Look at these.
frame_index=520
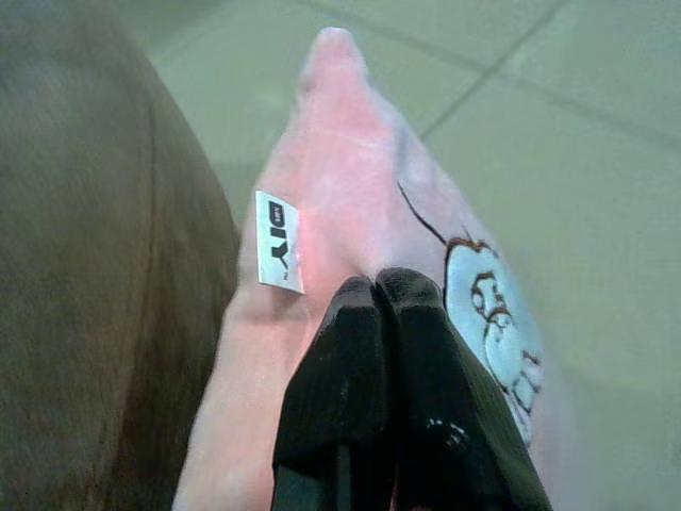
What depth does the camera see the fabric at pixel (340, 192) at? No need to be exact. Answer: 5 inches
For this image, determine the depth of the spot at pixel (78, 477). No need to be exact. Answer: 5 inches
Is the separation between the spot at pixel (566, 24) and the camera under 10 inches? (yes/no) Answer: No
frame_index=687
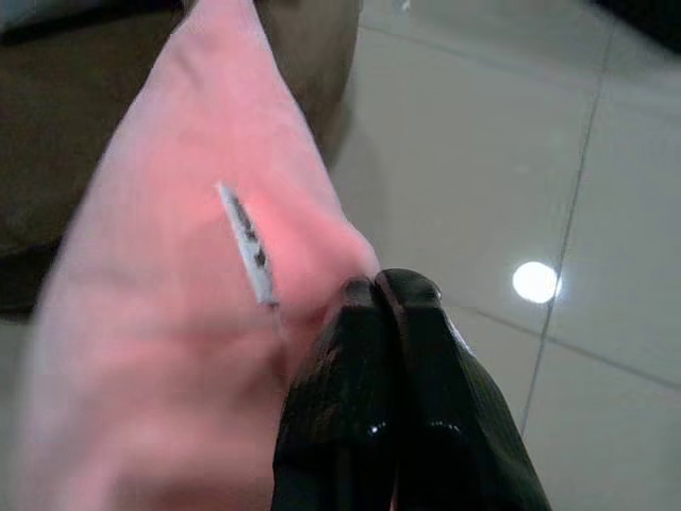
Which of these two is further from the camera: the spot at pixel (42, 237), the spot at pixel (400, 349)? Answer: The spot at pixel (42, 237)
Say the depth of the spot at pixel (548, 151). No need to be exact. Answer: 34 inches
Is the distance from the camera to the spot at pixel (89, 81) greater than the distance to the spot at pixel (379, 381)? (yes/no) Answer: Yes
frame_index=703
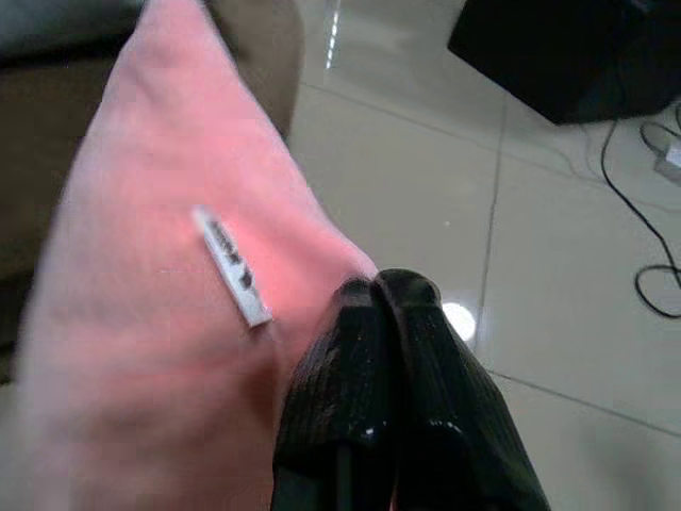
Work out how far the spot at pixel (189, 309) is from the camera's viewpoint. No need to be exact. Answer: 4 inches
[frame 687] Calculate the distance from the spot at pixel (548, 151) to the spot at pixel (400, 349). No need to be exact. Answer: 37 inches
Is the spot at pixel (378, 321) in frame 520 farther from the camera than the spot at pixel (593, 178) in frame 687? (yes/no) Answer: No
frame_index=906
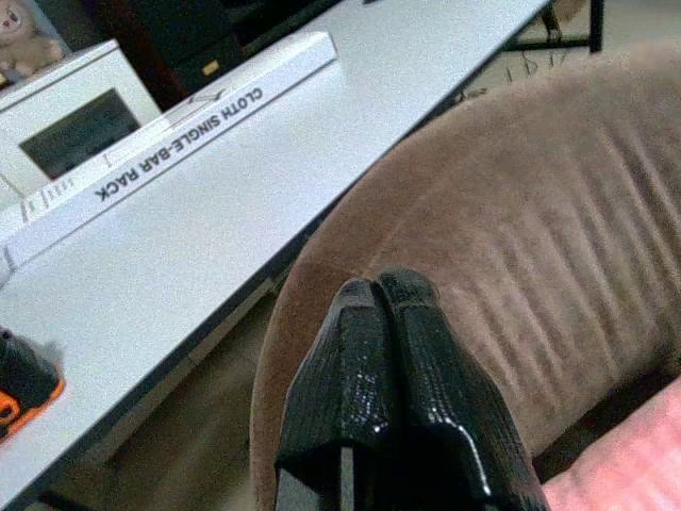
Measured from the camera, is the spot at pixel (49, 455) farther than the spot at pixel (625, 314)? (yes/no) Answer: No
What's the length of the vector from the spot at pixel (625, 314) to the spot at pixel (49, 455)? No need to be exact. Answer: 23 inches
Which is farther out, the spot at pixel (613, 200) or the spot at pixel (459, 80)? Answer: The spot at pixel (459, 80)
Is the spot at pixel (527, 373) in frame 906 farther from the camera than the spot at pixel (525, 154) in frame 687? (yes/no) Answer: No
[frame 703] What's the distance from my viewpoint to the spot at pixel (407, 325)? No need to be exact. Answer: 3 inches
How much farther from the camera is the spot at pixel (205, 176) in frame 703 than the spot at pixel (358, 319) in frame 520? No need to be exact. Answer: 2 inches
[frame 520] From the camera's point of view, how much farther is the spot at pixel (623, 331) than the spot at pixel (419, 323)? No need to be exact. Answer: 15 inches
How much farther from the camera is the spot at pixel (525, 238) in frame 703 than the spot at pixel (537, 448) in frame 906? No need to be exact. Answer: 19 inches
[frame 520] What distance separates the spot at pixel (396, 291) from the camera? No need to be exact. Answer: 3 inches
